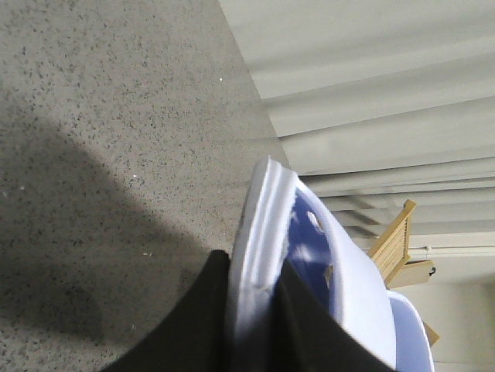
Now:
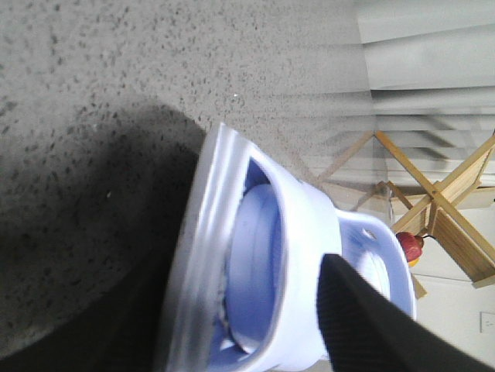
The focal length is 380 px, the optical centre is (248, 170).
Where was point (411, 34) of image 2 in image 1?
[316, 129]
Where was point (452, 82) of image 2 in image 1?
[359, 166]
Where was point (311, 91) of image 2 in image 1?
[219, 174]
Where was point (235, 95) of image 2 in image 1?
[135, 175]
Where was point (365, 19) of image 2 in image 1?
[276, 118]
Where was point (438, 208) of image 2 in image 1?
hidden
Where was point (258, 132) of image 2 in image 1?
[161, 204]
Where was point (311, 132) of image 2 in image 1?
[222, 208]
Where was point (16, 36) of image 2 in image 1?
out of view
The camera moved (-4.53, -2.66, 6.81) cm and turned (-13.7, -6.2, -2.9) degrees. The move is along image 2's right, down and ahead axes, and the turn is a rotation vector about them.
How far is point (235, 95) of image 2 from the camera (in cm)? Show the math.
In image 1: (135, 175)
Lens distortion: small
With the camera's turn undone = (135, 175) rotated by (13.7, 6.2, 2.9) degrees = (178, 79)
Disparity in x = 178 - 235 = -57 px
Pixels from centre = 178 - 248 = -70 px
Depth = (focal length × move right - pixels from centre × move ahead) / disparity = (380 × (-4.53) - (-70) × 6.81) / (-57) = (-1721.4 - (-476.7)) / (-57) = -1244.7 / (-57) = 21.8 cm
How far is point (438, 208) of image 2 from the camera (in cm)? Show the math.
In image 1: hidden, so can't triangulate
Depth by eye ≈ 84.9 cm
